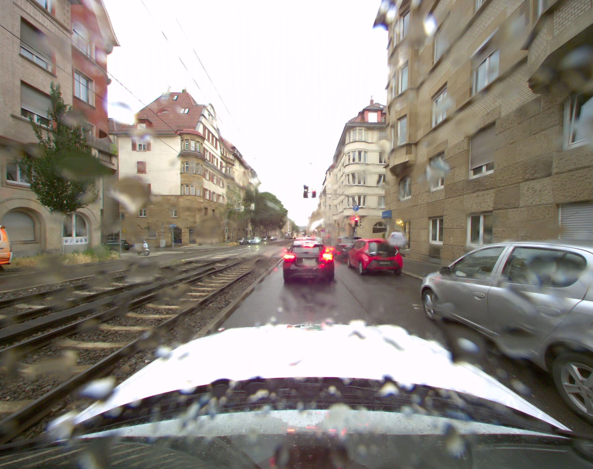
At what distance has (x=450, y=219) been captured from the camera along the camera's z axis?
1049 centimetres

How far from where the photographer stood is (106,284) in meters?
8.09

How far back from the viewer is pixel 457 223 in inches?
393

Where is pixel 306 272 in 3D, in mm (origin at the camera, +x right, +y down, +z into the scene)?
(340, 1250, 7634)

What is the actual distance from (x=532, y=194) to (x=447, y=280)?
5798 mm

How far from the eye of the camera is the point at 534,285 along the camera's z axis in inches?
92.1

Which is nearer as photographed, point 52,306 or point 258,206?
point 52,306

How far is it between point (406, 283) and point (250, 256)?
12.4 metres

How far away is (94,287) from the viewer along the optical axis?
24.8 ft

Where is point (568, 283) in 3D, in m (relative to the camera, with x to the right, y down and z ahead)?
(2.44, 0.43, 2.01)

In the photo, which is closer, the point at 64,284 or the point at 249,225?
the point at 64,284

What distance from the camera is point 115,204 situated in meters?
38.4

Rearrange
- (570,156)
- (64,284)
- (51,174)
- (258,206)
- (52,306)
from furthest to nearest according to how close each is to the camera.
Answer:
1. (258,206)
2. (51,174)
3. (64,284)
4. (570,156)
5. (52,306)

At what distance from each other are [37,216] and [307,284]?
59.2ft

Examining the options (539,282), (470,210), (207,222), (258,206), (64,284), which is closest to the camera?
(539,282)

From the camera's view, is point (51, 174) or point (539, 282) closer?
point (539, 282)

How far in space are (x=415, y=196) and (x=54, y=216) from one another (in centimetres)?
2297

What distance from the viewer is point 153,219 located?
3518 centimetres

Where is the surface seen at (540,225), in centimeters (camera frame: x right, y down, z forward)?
(699, -25, 643)

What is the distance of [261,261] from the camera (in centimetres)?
1615

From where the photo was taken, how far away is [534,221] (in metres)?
6.62

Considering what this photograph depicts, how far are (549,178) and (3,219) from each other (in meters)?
23.8

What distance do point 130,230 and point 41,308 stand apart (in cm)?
3623
